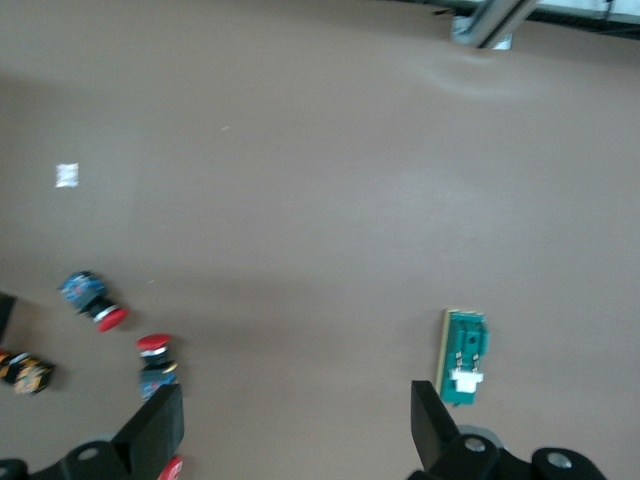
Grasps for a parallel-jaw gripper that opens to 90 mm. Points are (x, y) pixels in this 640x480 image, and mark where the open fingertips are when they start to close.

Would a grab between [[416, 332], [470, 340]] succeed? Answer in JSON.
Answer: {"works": false, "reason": "finger_hits_object"}

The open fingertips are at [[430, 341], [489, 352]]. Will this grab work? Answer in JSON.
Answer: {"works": true}

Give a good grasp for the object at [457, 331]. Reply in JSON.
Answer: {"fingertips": [[429, 347], [487, 362]]}

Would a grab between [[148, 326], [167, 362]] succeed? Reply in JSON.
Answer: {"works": false, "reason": "finger_hits_object"}

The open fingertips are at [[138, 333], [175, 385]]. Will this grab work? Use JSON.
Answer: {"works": true}

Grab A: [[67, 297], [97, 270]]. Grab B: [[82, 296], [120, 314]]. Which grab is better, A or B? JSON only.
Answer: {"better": "A", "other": "too_narrow"}

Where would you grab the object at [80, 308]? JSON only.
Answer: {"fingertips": [[82, 315], [113, 285]]}

